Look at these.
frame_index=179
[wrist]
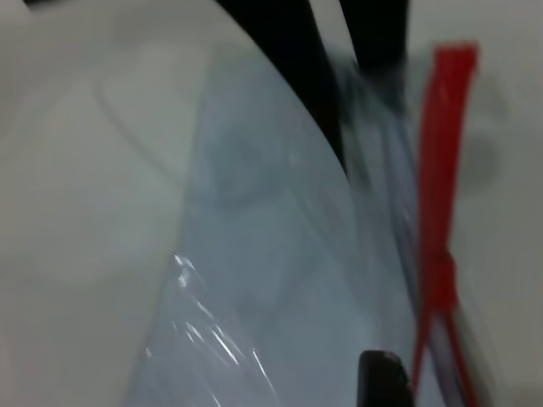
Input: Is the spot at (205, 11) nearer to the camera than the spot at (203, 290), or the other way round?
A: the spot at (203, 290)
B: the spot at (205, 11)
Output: A
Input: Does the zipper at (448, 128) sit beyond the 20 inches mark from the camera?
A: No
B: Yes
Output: A
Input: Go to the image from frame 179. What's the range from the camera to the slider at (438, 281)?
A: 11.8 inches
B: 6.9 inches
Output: A
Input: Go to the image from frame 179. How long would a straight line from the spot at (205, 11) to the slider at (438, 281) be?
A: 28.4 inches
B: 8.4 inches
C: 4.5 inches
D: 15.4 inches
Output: B
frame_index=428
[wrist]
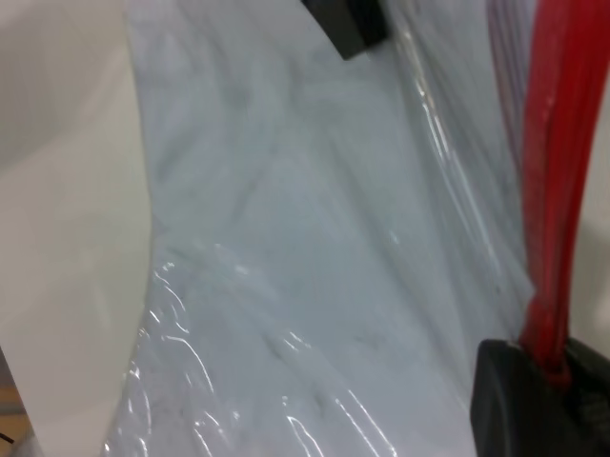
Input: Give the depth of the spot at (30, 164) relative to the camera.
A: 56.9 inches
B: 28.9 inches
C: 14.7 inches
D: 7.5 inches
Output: C
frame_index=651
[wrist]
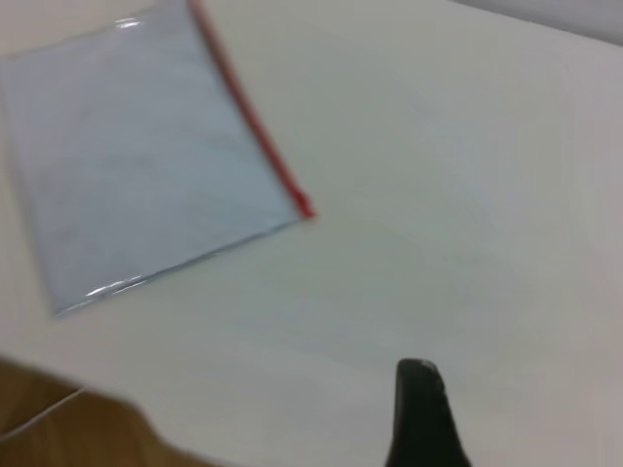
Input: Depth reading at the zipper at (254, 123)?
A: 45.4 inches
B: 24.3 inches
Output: B
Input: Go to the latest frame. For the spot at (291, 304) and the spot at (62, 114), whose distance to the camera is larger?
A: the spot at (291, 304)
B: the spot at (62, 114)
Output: B
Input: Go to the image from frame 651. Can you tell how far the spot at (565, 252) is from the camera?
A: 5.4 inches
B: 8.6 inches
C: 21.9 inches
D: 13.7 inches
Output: C
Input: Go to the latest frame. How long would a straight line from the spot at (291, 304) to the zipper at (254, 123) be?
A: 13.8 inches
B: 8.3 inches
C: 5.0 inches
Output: B
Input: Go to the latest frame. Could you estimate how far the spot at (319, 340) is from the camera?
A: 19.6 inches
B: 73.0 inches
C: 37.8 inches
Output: A
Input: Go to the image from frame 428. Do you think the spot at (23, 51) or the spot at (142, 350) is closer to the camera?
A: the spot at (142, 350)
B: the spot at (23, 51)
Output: A
